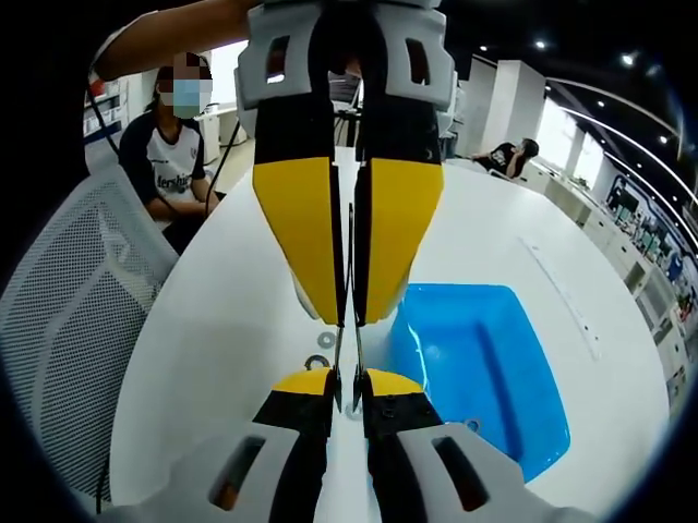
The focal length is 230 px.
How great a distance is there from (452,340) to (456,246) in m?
0.168

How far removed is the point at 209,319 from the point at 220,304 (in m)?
0.020

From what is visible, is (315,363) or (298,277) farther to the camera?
(315,363)

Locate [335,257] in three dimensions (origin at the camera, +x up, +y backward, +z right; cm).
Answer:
(0.2, -6.1, -0.4)

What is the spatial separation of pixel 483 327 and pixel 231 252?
297mm

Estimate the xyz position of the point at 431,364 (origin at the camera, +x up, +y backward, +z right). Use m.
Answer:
(-0.084, -0.176, 0.068)

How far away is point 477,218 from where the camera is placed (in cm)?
40.3

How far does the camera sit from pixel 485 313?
198 millimetres

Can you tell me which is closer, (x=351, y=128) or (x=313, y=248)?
(x=313, y=248)

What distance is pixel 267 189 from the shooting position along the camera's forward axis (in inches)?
2.15

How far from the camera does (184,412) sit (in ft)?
0.376

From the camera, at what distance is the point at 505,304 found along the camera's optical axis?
7.15 inches

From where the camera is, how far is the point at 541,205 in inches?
24.33

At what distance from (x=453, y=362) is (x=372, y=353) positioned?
0.074 m

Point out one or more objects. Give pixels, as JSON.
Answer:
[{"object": "tweezers", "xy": [359, 351]}]

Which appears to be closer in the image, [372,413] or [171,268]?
[372,413]

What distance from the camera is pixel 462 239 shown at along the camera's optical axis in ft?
1.101

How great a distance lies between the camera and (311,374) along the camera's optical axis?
0.305 feet
